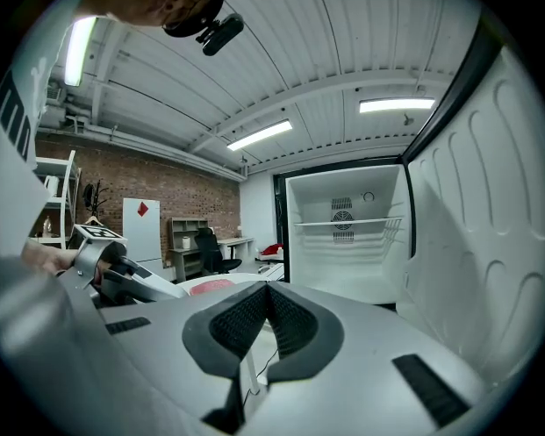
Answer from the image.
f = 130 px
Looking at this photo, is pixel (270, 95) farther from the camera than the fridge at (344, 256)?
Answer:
yes
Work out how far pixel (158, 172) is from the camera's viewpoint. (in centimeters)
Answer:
roughly 203.1 centimeters
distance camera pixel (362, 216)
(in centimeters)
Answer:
roughly 51.1 centimeters
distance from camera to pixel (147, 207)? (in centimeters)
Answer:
roughly 142.1 centimeters
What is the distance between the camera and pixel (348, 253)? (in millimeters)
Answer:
roughly 532 millimeters
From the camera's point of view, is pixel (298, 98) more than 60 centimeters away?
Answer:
yes
